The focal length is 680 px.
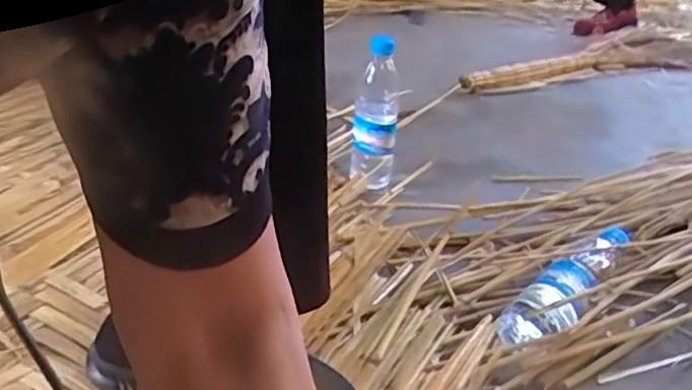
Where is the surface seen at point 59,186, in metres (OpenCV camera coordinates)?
(-0.381, -0.011, 0.907)

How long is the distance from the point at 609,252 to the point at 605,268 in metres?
0.025

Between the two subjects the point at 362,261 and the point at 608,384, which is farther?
the point at 362,261

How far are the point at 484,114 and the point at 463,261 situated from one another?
56.2 cm

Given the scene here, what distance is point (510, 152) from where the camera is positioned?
123.4 cm

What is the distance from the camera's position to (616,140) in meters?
1.352

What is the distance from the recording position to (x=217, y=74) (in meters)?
0.229

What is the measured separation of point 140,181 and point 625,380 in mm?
606

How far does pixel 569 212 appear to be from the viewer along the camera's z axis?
3.344 ft

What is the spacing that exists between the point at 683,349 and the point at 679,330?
0.026 meters

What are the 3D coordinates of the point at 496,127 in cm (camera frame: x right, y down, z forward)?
(28.8, -12.9, 130.6)

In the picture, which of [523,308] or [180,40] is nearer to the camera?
[180,40]

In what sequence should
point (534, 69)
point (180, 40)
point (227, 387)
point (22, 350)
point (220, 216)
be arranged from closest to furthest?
point (180, 40)
point (220, 216)
point (227, 387)
point (22, 350)
point (534, 69)

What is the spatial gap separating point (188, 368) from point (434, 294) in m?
0.517

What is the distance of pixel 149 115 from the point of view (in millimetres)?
225

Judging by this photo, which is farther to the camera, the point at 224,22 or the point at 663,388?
the point at 663,388

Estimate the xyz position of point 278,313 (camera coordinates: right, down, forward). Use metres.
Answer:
(-0.029, 0.050, 0.291)

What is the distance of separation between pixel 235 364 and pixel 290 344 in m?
0.025

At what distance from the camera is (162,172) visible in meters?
0.235

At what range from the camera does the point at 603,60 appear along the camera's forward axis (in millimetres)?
1628

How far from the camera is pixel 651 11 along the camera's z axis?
94.87 inches

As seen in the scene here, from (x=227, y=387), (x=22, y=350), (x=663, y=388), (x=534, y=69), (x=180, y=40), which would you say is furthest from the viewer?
(x=534, y=69)

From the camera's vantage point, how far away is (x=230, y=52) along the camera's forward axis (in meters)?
0.229
